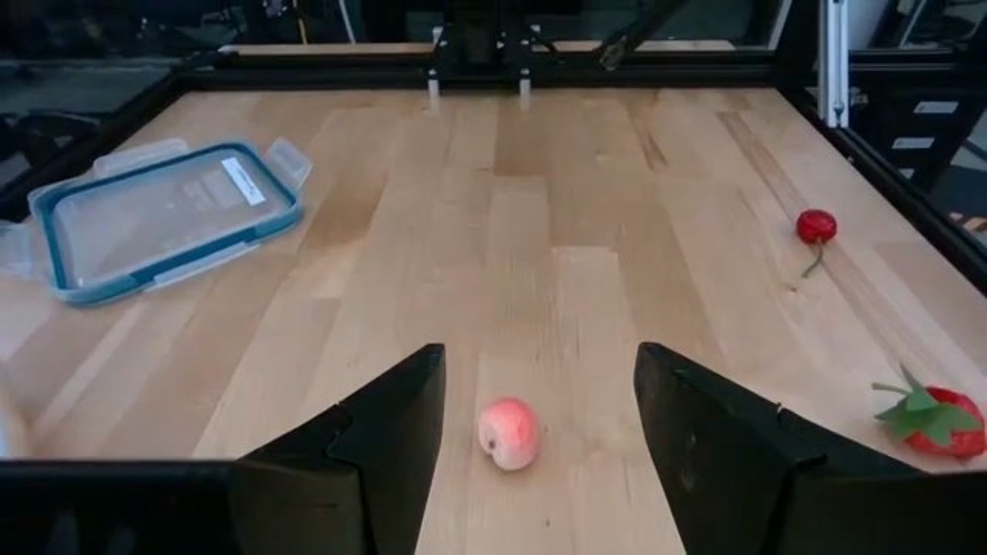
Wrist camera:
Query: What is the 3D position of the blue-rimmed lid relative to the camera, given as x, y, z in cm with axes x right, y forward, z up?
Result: (-27.7, 38.5, 4.5)
